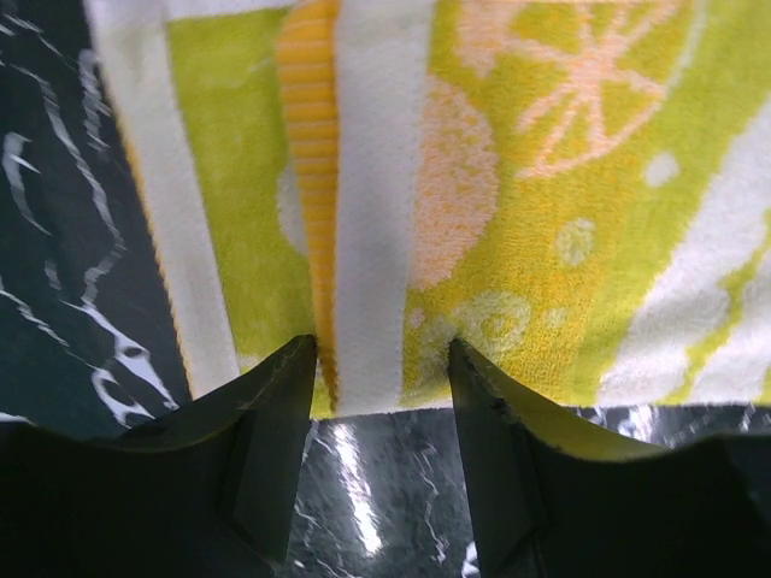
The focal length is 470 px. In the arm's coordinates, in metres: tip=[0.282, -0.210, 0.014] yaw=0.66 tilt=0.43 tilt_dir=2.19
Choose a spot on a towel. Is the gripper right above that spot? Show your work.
Towel: pixel (398, 177)
Going straight down, the gripper lands at: (381, 354)
Offset right in the picture ≈ 0.004 m
Offset up in the picture ≈ 0.057 m
Picture right, in the arm's axes = (cos(yaw), sin(yaw)) = (cos(0.66), sin(0.66)) = (0.790, 0.613)
Picture up, in the arm's axes = (-sin(yaw), cos(yaw)) = (-0.613, 0.790)
Move = offset right × picture right + offset up × picture up = 0.004 × (0.790, 0.613) + 0.057 × (-0.613, 0.790) = (-0.032, 0.047) m
Target = tip + move = (0.282, -0.210) + (-0.032, 0.047) = (0.250, -0.163) m
Distance to move = √((-0.032)² + 0.047²) = 0.057 m
Lined up (within 0.02 m)? 0.057 ≥ 0.02, so no
